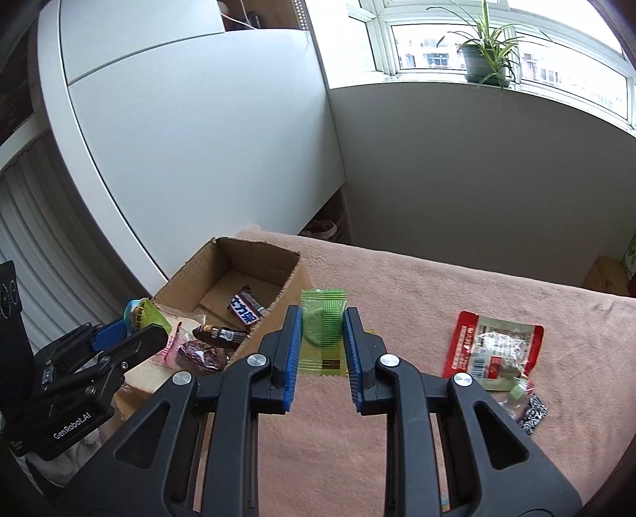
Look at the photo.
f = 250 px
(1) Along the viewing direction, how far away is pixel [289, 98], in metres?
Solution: 0.506 m
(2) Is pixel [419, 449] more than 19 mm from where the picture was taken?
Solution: Yes
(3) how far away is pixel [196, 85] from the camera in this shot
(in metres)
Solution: 0.306 m
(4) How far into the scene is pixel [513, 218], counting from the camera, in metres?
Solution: 0.554 m
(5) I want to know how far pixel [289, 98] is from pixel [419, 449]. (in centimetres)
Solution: 63.0 cm
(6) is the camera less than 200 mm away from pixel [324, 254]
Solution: No
